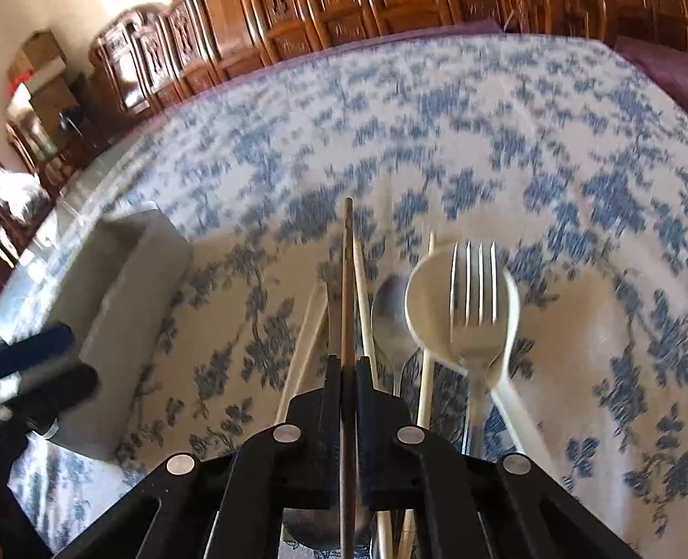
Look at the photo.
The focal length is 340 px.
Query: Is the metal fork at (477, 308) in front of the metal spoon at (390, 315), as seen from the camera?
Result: Yes
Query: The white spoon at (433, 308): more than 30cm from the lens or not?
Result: No
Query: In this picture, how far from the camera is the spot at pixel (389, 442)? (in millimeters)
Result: I'd estimate 79mm.
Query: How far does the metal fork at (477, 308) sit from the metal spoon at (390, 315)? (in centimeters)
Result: About 5.0cm, straight-line.
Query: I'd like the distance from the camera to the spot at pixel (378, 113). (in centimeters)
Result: Roughly 33.8cm.
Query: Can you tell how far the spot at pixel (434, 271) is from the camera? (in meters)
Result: 0.164m or so.
